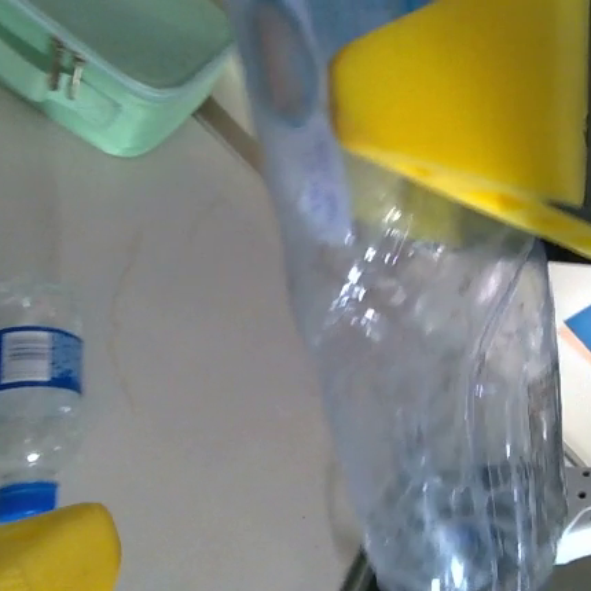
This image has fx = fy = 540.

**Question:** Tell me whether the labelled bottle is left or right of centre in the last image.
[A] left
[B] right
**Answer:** [A] left

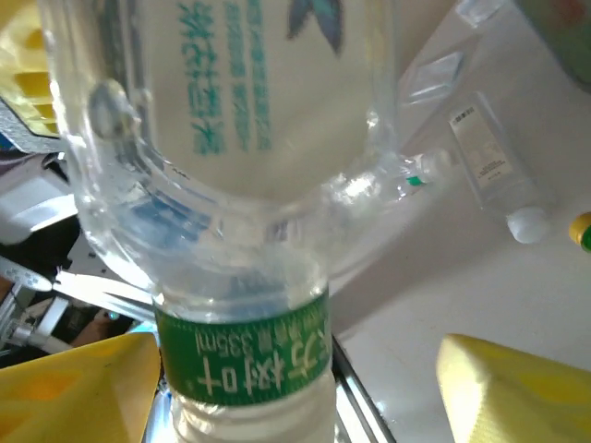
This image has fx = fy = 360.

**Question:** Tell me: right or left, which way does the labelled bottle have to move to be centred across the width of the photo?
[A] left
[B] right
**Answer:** [A] left

